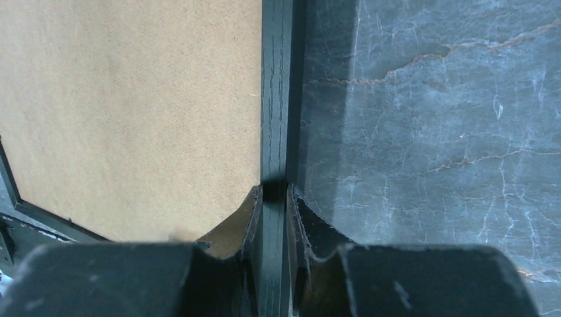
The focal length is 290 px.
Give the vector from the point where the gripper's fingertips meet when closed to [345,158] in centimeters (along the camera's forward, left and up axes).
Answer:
(2.5, -4.2, 1.8)

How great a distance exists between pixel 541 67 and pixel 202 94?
0.593 feet

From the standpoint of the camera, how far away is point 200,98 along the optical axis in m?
0.19

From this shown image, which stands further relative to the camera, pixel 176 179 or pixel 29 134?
pixel 29 134

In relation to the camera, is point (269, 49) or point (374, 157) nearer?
point (269, 49)

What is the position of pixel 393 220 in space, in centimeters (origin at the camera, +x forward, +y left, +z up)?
(17.7, -7.1, -3.8)

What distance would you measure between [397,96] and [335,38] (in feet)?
0.15

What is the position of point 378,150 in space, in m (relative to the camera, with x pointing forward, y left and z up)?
(0.166, -0.058, 0.005)

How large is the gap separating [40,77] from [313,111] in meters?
0.25

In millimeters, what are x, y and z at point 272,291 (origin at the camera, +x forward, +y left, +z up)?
(169, 4, -78)

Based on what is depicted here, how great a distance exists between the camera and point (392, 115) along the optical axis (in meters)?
0.16

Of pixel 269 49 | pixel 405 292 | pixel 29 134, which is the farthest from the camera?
pixel 29 134

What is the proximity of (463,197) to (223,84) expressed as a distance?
0.512 feet

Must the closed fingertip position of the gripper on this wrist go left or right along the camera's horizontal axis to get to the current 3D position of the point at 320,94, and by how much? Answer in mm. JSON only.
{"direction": "right", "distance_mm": 26}

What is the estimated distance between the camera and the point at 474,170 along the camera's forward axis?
151 millimetres

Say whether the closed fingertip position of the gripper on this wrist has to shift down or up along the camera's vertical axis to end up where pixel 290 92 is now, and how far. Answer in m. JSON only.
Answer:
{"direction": "up", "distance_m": 0.050}

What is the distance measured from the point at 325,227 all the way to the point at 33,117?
32.3 cm

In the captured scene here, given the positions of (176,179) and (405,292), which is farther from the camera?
(176,179)

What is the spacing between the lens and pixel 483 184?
0.497ft

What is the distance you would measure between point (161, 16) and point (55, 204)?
26.4 centimetres

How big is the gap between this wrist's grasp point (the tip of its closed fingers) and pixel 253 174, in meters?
0.05

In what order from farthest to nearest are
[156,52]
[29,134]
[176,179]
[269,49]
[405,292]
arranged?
[29,134] > [176,179] > [156,52] > [269,49] > [405,292]

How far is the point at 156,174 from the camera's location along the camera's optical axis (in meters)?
0.24

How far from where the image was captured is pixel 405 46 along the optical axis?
5.64 inches

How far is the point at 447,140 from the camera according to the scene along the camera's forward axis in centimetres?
15.1

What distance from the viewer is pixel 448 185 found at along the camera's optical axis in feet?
0.52

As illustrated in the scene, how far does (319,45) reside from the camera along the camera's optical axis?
158 mm
